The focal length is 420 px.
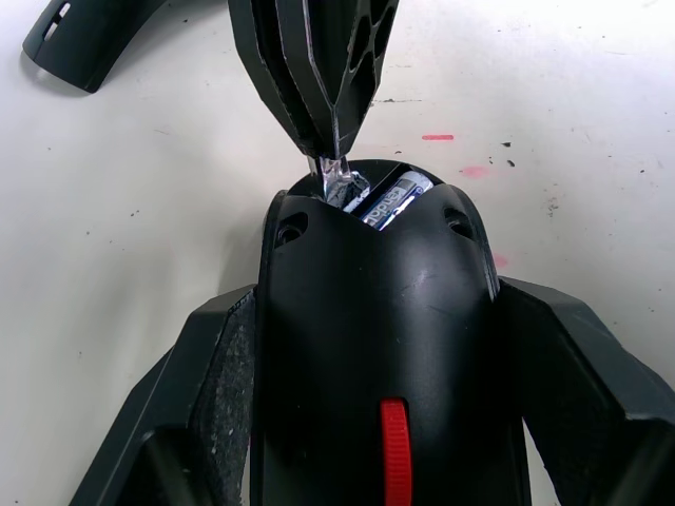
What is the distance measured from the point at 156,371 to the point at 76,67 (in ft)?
0.54

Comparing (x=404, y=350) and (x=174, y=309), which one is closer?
(x=404, y=350)

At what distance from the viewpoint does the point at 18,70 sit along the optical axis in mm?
183

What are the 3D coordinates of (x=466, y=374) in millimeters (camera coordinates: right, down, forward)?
(24, 23, 79)

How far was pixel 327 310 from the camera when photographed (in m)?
0.09

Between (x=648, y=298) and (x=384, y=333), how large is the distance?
84mm

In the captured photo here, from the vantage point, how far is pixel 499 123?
0.15 m

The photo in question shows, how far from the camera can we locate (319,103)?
8.3 cm

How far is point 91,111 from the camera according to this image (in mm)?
167

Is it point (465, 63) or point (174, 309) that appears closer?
point (174, 309)

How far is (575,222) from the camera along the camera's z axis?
0.13 m

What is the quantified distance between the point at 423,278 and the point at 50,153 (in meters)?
0.15

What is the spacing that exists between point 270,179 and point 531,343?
0.10m

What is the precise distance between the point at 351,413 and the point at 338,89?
2.41 inches

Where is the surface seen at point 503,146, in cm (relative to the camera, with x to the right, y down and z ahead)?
(5.9, -3.8, 14.7)

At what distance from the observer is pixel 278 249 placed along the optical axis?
96mm

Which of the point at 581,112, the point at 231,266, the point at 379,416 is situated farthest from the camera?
the point at 581,112

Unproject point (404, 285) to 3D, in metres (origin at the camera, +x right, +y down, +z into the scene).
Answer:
(0.014, 0.007, 0.087)

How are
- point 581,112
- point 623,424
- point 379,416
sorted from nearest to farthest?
1. point 623,424
2. point 379,416
3. point 581,112

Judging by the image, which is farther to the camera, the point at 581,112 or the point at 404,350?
the point at 581,112

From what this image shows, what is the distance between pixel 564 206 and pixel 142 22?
188 mm

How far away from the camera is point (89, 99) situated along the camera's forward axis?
171 millimetres

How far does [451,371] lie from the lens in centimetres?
7.9
